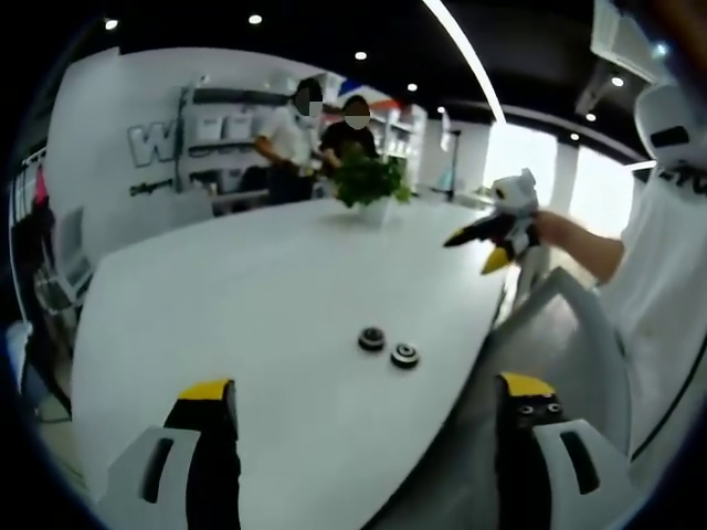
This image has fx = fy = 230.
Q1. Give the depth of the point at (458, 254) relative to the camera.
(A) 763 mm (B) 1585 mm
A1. A

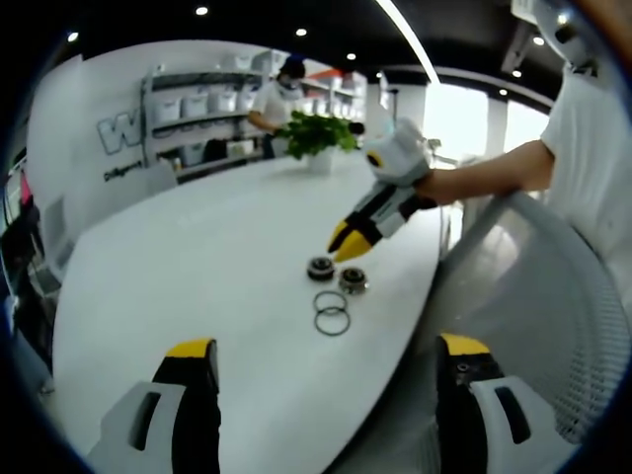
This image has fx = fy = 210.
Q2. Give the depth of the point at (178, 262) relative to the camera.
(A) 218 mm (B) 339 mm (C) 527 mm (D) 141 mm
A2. B

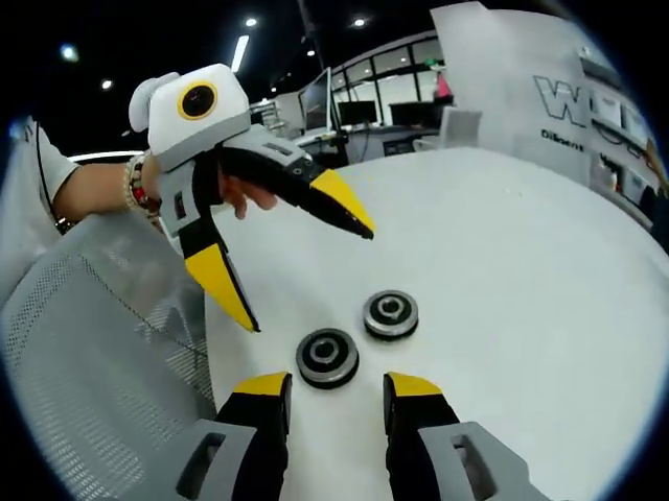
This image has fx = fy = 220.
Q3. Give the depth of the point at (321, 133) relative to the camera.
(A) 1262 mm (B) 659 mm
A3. B

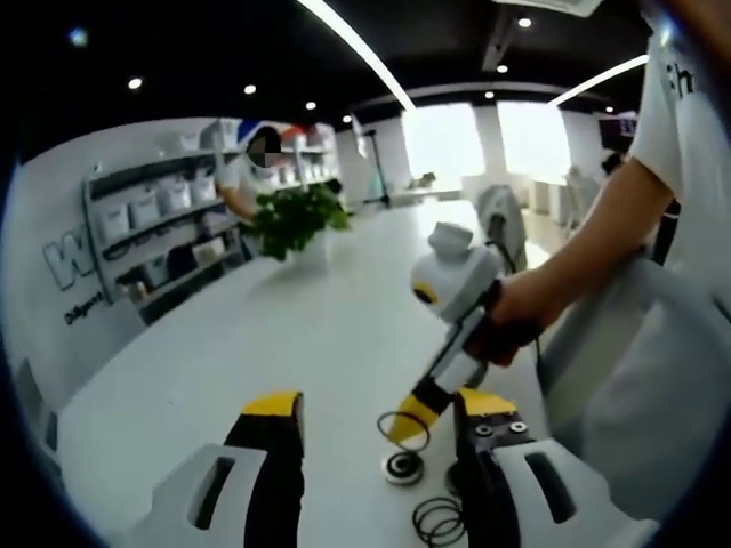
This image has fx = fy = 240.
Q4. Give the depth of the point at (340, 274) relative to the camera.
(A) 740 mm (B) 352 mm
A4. A

